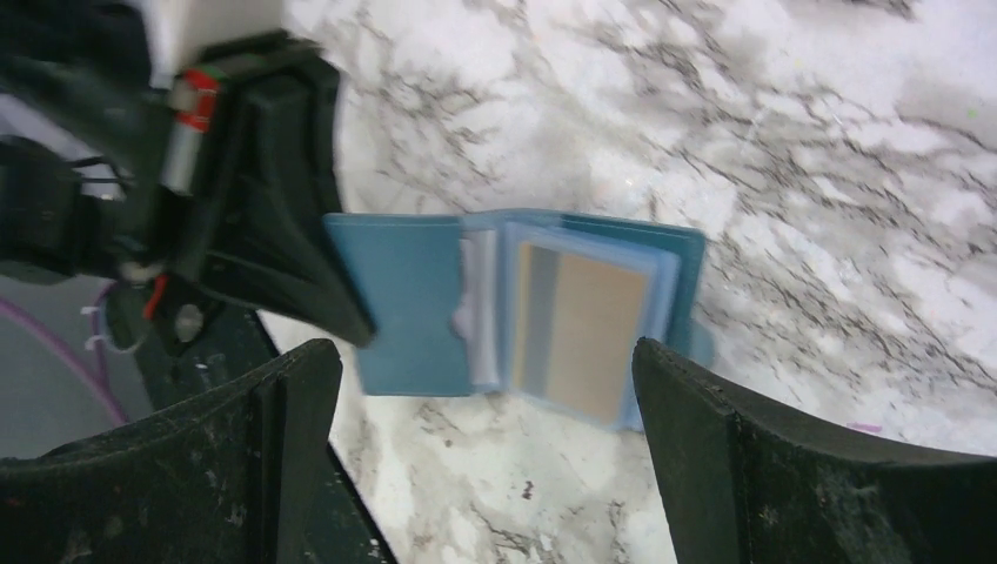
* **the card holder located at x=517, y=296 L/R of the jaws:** right
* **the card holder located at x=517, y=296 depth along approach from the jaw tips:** 5 centimeters
